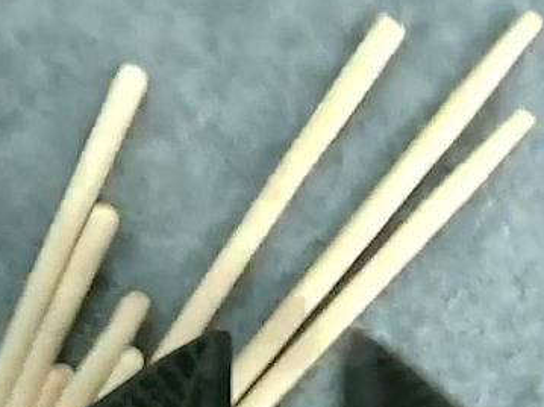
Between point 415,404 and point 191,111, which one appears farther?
point 191,111

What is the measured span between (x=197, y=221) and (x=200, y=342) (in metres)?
0.02

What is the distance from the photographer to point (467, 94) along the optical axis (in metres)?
0.12

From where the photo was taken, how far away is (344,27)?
12.0 cm

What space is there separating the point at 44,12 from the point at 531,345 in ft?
0.36

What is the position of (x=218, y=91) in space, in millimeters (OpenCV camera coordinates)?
(-10, -20, 125)

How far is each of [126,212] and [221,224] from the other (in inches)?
0.74

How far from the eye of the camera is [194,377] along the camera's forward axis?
112mm

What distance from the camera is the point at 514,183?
12.7 centimetres

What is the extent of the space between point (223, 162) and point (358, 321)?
0.04 meters

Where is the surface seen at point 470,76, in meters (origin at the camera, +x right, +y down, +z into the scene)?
(0.035, -0.022, 0.120)

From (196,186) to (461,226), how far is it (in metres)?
0.05

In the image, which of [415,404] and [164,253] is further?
[164,253]

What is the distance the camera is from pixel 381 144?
0.13 metres

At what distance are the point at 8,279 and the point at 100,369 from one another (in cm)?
2.6

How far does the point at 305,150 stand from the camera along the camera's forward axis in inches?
4.89

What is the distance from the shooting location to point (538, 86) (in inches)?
4.78

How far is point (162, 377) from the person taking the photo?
0.11 metres

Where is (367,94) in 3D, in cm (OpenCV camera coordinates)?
(1.7, -2.0, 12.4)

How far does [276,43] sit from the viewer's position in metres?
0.12
